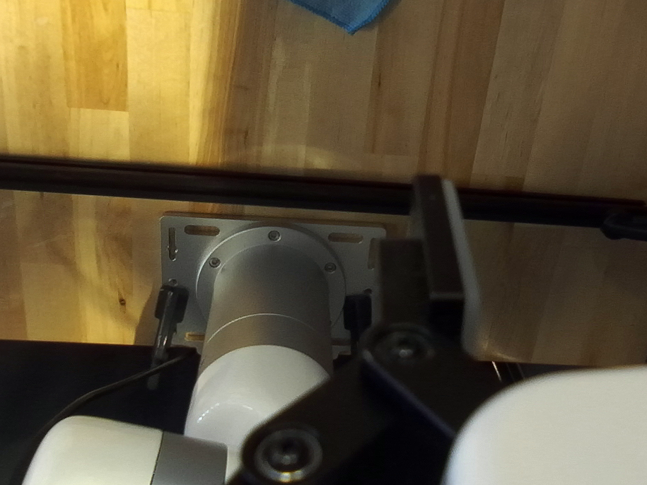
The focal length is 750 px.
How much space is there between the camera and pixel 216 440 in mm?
397

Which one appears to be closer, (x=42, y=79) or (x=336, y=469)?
(x=336, y=469)

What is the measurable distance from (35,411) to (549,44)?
79.0cm

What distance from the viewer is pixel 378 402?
0.101 meters

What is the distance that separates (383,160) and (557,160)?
0.472 feet

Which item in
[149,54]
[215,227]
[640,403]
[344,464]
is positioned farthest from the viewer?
[215,227]

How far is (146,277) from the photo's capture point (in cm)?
63.5

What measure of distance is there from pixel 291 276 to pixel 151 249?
0.443 feet

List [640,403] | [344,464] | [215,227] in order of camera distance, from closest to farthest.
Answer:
[640,403] < [344,464] < [215,227]

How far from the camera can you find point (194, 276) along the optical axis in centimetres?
62.9

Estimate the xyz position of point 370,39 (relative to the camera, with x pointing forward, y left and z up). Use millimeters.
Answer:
(553, -35, 152)

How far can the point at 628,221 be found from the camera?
23.28 inches

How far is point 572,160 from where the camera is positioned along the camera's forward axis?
60.7 cm

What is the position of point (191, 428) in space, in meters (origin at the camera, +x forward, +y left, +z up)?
(0.421, 0.073, -0.103)

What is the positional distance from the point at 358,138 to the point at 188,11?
16.0cm

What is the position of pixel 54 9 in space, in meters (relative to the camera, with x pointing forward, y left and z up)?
(0.533, 0.192, 0.166)

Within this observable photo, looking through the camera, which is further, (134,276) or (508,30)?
(134,276)

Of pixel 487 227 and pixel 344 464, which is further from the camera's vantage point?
pixel 487 227

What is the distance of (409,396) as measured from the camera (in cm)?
9.5

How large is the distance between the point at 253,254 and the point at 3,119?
0.213 metres

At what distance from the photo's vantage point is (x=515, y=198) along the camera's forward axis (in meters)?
0.612

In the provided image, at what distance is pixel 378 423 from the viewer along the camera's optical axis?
0.321 feet

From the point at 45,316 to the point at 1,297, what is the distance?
0.039 metres
